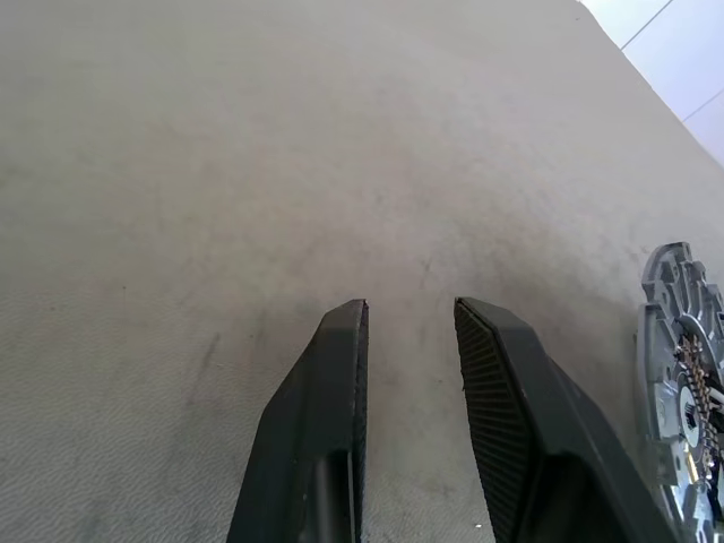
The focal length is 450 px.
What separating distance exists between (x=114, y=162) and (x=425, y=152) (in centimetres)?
11.5

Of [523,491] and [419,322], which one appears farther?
[419,322]

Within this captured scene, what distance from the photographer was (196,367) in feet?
0.32

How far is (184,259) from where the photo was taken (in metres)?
0.11

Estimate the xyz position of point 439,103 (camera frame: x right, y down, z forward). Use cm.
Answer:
(3.7, -8.2, 21.1)

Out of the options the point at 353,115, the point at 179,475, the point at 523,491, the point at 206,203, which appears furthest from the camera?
the point at 353,115

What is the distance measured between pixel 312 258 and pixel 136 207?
49mm

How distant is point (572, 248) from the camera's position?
198mm

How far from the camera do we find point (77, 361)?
0.289ft

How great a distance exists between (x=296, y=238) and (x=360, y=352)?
6.0cm

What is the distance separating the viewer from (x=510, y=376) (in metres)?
0.07

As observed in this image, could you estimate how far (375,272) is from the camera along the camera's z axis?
13.5 cm

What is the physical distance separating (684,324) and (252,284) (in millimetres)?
157

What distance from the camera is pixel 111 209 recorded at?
0.11 m

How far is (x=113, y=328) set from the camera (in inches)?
3.69

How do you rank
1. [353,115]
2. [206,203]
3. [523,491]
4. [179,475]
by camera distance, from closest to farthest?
[523,491] < [179,475] < [206,203] < [353,115]

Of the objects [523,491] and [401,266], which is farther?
[401,266]

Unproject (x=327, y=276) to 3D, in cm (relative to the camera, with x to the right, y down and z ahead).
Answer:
(-1.0, 0.0, 12.6)

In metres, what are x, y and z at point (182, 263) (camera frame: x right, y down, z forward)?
(-0.044, -0.003, 0.108)

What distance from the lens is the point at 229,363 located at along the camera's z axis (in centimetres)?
10.0

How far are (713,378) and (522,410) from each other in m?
0.14

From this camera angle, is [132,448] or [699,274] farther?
[699,274]

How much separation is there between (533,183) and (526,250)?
49 mm
